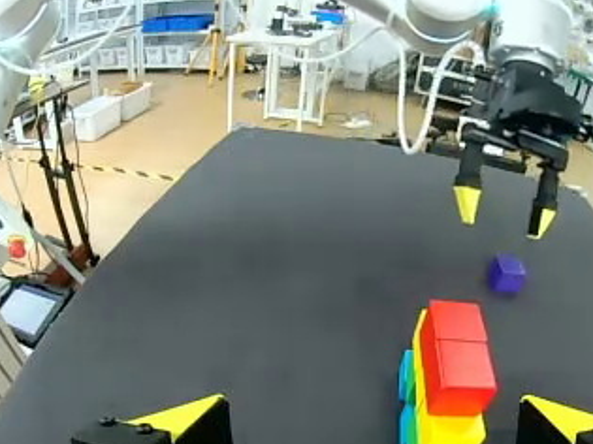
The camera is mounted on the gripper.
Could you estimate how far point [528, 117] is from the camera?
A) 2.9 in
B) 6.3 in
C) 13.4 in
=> C
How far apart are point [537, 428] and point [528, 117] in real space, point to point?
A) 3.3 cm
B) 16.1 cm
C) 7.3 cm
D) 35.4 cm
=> D
